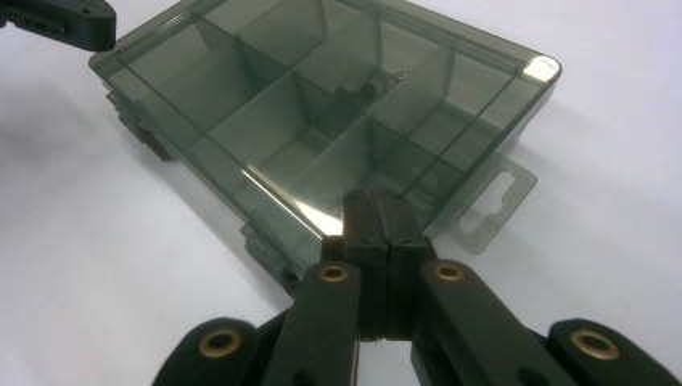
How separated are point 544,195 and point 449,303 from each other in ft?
0.434

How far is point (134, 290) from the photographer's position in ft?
0.549

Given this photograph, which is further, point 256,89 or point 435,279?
point 256,89

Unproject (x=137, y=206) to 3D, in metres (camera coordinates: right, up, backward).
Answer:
(-0.112, -0.007, -0.192)

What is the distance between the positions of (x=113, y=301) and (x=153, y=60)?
13.5 cm

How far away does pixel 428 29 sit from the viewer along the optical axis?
0.181 m

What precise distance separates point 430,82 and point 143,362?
0.184m

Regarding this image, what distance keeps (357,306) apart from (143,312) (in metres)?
0.141

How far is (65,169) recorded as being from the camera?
8.39 inches

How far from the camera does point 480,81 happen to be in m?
0.181

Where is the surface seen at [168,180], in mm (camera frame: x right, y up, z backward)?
(-98, 7, -199)

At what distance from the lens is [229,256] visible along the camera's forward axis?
17.0 centimetres

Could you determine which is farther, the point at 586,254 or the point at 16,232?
the point at 16,232

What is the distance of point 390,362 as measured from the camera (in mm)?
138

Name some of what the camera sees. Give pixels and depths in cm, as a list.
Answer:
- box [322,103]: 17.5 cm

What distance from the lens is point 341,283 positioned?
68 mm

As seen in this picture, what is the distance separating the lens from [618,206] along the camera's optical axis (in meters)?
0.159
